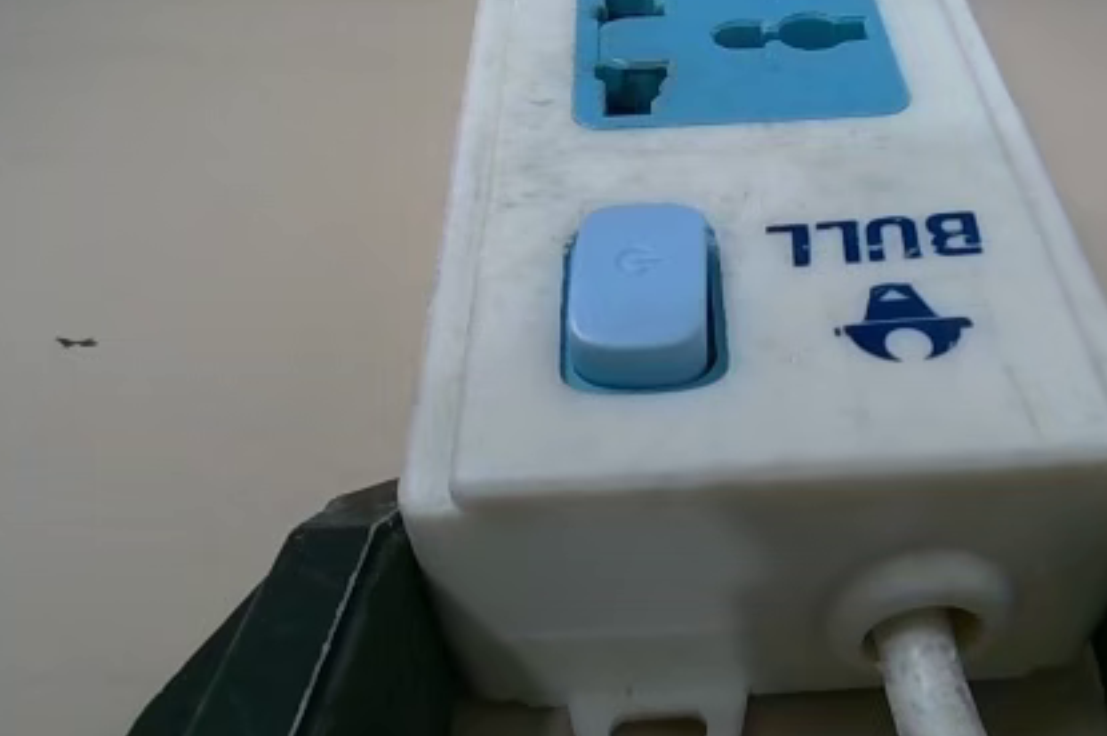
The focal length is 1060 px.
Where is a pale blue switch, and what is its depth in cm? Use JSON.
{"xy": [636, 313], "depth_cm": 7.6}
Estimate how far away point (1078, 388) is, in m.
0.075
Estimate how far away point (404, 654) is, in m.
0.075
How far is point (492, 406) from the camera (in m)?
0.075
